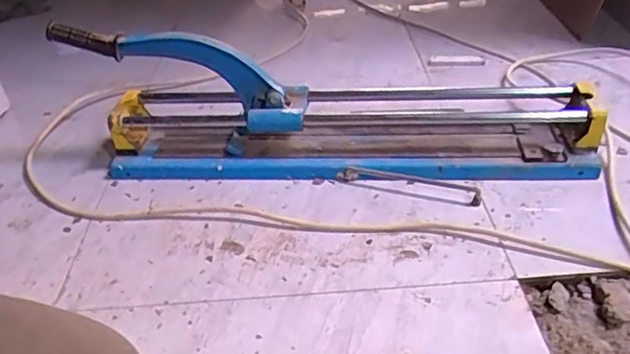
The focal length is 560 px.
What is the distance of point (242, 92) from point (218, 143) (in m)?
0.108

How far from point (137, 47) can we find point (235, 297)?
1.553ft

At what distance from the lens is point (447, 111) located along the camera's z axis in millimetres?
970

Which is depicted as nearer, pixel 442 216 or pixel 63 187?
pixel 442 216

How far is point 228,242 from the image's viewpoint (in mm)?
817

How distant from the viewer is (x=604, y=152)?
3.057ft

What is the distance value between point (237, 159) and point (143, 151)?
17.8 centimetres

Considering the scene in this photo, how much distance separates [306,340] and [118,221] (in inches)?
14.83

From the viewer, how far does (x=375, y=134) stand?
98.3cm

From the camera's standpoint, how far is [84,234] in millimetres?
853

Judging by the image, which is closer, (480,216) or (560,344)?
(560,344)

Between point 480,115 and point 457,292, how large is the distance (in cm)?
36.9

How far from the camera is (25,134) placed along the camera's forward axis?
1.096 m

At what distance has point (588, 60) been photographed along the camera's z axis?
4.313 ft

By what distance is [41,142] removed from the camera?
1.073 metres

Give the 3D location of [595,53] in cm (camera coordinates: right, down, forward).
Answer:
(66.5, -29.3, 133.0)

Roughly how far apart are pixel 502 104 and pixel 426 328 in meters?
0.463

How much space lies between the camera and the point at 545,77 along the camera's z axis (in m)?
1.271

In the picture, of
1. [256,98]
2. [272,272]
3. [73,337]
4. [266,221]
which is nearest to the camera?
[73,337]

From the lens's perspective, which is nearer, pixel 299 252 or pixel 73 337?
pixel 73 337

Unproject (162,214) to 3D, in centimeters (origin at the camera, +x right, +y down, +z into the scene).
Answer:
(-23.7, 5.7, 87.3)

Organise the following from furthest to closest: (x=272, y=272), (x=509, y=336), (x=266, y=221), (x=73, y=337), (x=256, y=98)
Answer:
(x=256, y=98) > (x=266, y=221) > (x=272, y=272) > (x=509, y=336) > (x=73, y=337)

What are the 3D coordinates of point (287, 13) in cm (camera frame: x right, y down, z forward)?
(-7.9, -46.1, 158.7)
